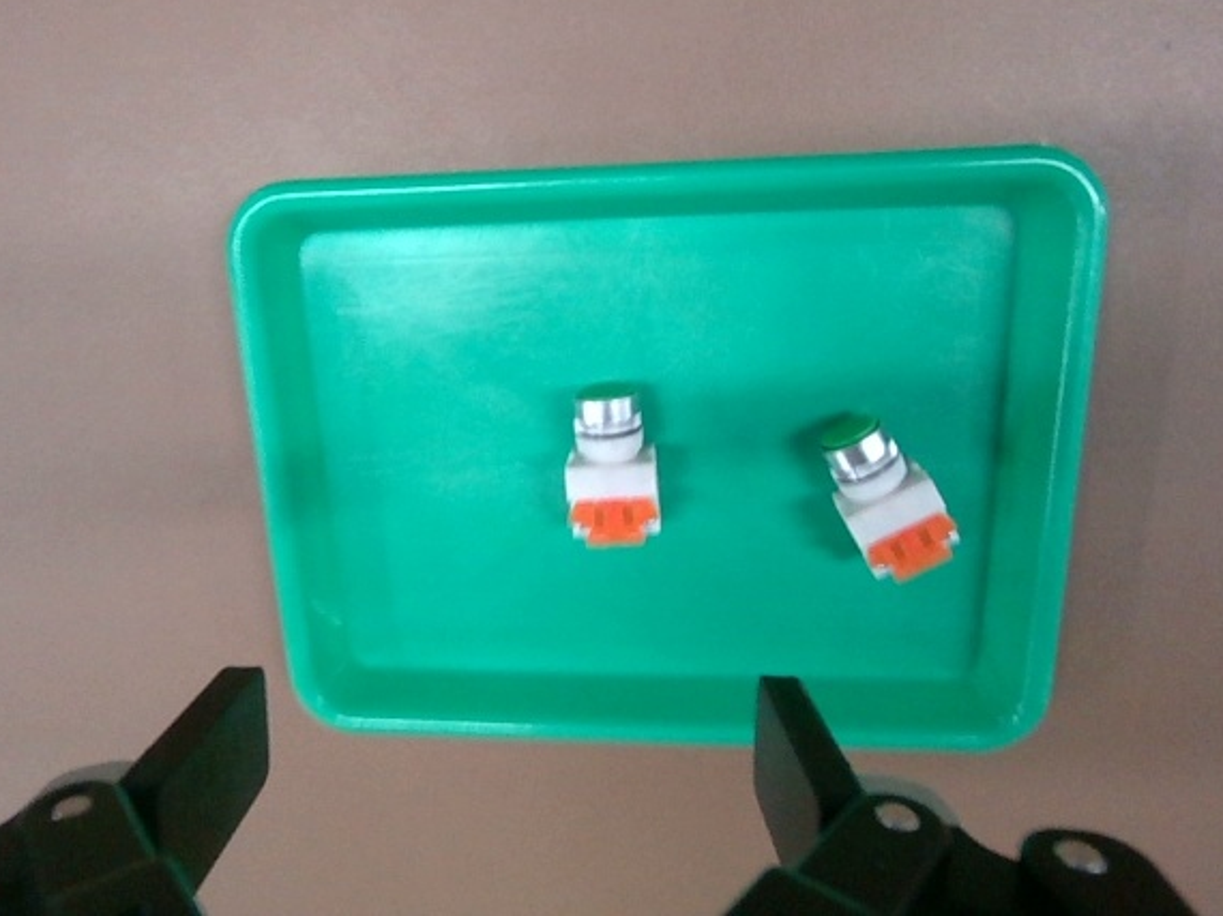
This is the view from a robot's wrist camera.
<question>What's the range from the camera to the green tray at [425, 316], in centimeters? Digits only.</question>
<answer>36.0</answer>
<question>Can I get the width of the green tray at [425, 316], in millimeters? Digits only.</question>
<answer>334</answer>
